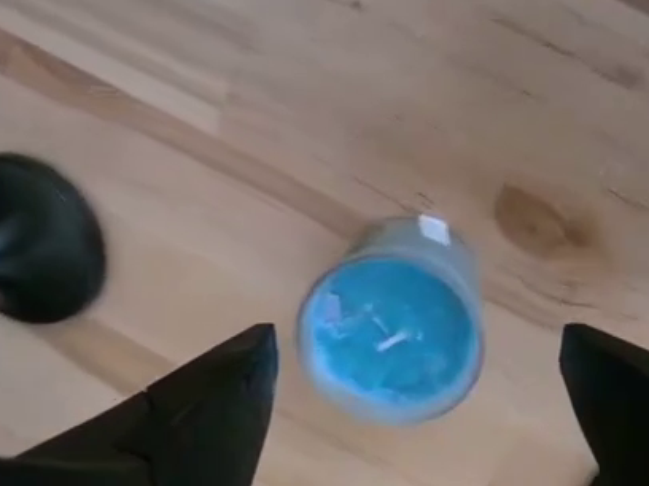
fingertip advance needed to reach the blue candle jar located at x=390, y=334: 3.3 centimetres
